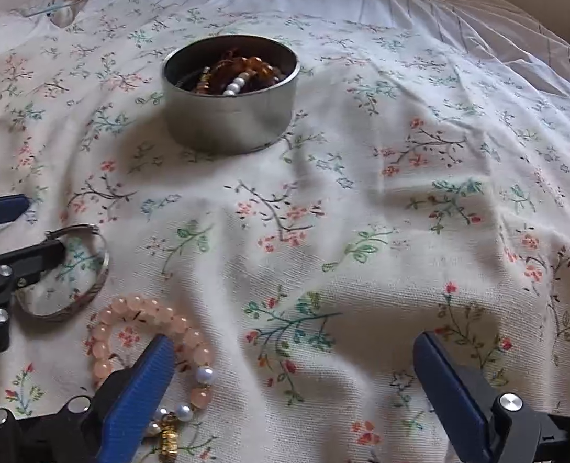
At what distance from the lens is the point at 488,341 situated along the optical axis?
10.5cm

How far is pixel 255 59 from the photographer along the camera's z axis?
21.4cm

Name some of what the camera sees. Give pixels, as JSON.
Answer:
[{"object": "pink bead bracelet", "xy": [145, 319]}]

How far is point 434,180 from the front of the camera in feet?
0.557

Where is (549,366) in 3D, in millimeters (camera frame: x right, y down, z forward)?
(129, 64, 107)

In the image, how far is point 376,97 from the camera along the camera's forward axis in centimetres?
22.7

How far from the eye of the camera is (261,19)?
39.7cm

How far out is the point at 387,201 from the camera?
17.8 cm

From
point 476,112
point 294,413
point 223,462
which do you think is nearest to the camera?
point 223,462

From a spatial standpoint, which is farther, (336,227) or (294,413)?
(336,227)

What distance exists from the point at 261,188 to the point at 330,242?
0.055m

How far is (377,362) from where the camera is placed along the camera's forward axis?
0.122 m

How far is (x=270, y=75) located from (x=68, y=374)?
0.223m

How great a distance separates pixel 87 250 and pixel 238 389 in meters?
0.110

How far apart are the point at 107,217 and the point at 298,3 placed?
0.522 m

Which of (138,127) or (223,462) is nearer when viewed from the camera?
(223,462)

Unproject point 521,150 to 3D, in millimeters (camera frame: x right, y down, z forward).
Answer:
(176, -64, 189)

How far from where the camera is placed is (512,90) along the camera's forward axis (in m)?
0.309
